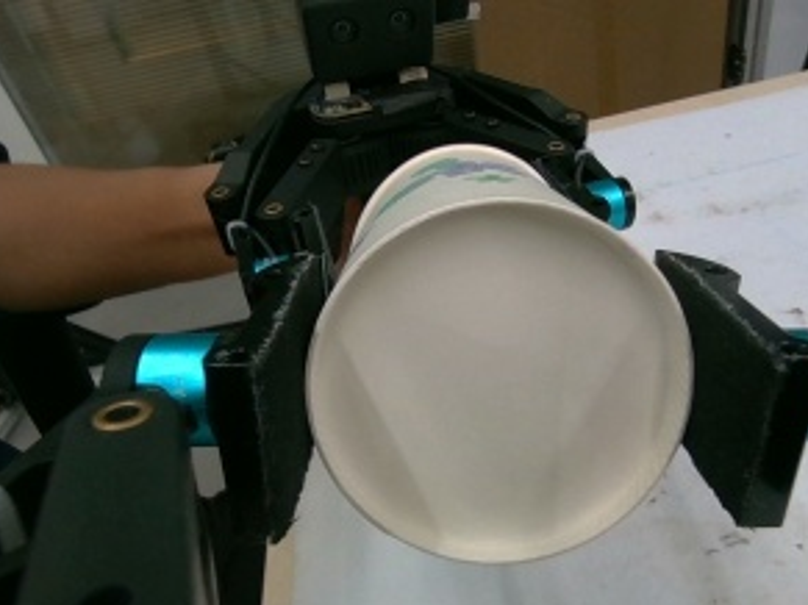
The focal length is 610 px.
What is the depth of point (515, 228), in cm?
7.8
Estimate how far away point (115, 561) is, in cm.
5.1
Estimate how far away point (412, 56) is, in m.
0.21
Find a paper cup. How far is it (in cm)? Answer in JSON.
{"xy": [501, 362], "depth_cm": 8.3}
